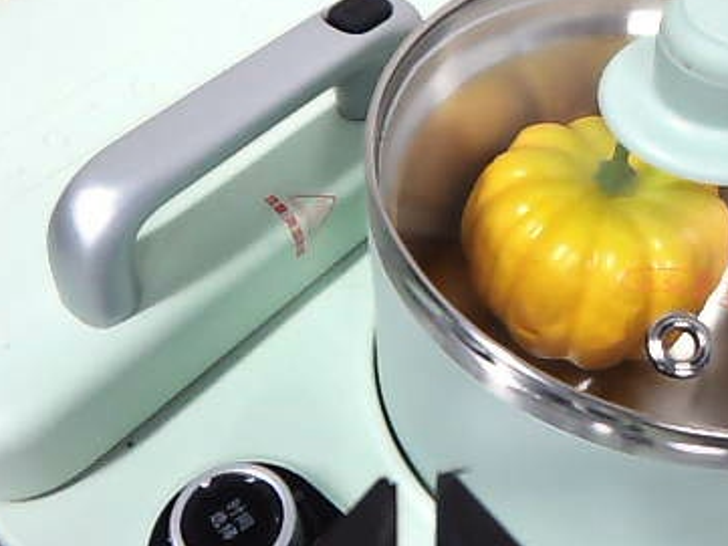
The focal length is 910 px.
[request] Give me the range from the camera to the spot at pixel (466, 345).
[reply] about 19.3 cm
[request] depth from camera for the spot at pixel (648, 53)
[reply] about 20.4 cm
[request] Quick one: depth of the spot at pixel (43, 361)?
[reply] about 25.4 cm
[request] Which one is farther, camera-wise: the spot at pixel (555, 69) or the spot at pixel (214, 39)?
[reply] the spot at pixel (214, 39)
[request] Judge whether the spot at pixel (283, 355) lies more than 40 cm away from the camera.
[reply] no
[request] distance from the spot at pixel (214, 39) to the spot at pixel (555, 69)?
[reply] about 12.8 cm
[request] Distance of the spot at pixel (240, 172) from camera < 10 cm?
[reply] no
